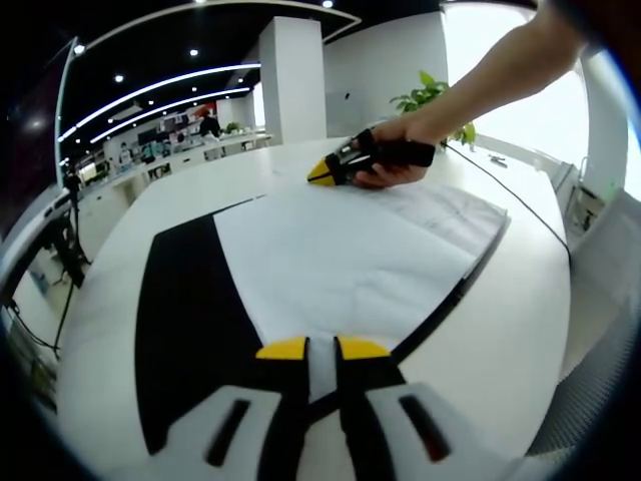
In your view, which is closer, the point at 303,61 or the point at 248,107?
the point at 303,61

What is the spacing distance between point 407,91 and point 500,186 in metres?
2.64

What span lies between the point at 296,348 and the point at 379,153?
270mm

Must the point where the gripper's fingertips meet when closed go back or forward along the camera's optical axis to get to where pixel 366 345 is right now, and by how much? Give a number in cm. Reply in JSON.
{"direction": "back", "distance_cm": 2.1}

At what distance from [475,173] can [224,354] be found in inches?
26.89

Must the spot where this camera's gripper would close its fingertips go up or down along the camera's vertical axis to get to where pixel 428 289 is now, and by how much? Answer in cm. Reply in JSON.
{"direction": "up", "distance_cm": 2.1}

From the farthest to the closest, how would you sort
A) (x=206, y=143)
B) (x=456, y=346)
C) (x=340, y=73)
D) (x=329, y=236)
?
(x=340, y=73), (x=206, y=143), (x=329, y=236), (x=456, y=346)

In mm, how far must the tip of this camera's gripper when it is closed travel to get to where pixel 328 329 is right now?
12

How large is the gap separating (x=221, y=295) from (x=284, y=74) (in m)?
2.99

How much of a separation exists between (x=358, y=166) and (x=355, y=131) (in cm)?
330.5

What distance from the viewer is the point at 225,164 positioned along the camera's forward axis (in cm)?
68.9

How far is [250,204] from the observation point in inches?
12.36

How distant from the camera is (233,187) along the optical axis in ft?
1.36

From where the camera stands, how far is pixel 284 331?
0.421 feet

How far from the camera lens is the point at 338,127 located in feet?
10.95

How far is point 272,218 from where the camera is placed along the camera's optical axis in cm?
26.3

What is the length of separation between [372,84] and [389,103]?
18.21 inches

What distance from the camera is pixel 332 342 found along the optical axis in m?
0.12

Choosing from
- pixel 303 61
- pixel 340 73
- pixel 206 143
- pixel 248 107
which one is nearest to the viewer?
pixel 303 61

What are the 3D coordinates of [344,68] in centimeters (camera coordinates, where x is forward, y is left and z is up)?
(276.9, -36.9, 298.9)

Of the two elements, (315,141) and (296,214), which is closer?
(296,214)

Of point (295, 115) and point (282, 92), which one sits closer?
point (282, 92)

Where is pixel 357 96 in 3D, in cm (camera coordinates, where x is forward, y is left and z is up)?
(275.4, -54.2, 227.0)

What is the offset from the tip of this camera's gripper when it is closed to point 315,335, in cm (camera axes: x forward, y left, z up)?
(0.9, 0.8, -0.2)

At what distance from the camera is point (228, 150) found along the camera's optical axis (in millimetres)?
4128

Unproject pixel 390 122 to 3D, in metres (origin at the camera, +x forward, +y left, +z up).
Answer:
(0.251, -0.094, 0.163)

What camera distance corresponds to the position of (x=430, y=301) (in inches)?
5.34
